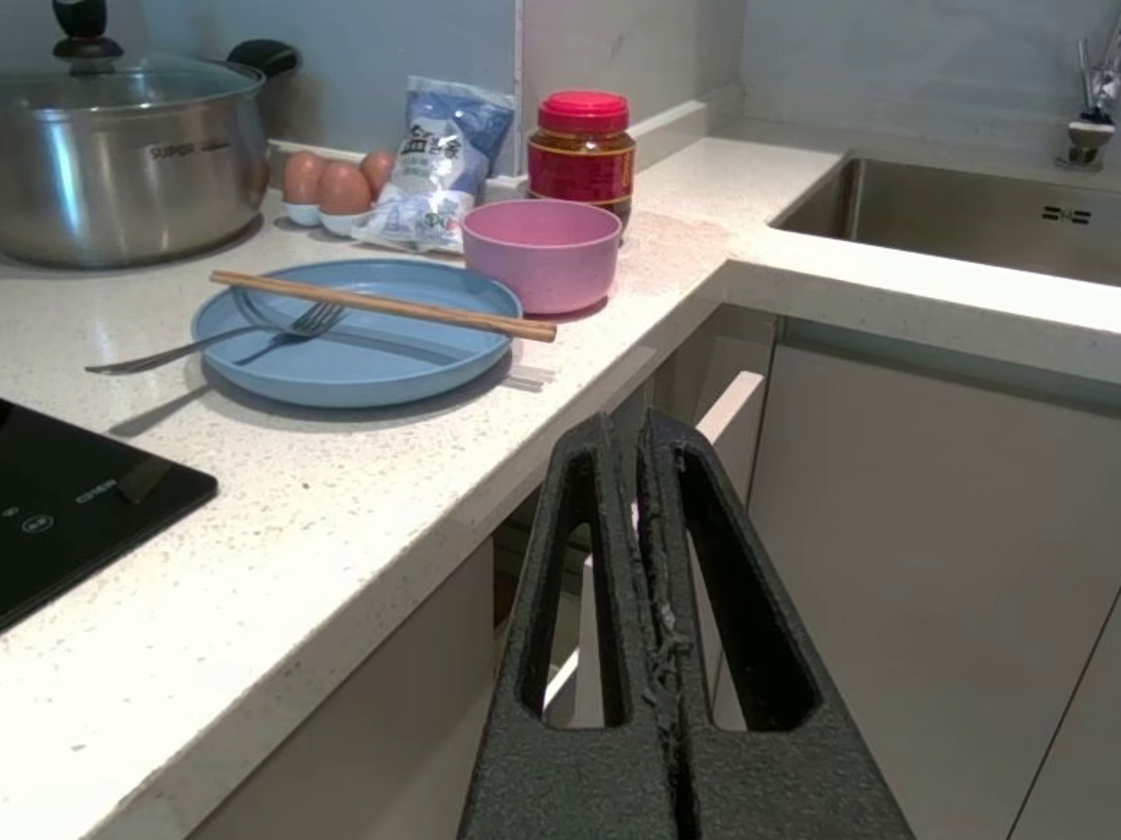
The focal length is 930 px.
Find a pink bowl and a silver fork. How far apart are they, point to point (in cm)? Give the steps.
Pink bowl: at (541, 250), depth ≈ 62.3 cm
Silver fork: at (178, 354), depth ≈ 52.0 cm
Offset across the image ≈ 22.2 cm
Depth offset = 62.3 − 52.0 = 10.3 cm
Total distance = √(offset across the image² + depth offset²) = √(22.2² + 10.3²) = 24.5 cm
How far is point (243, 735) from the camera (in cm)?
35.0
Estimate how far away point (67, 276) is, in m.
0.69
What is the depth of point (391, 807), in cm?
53.8
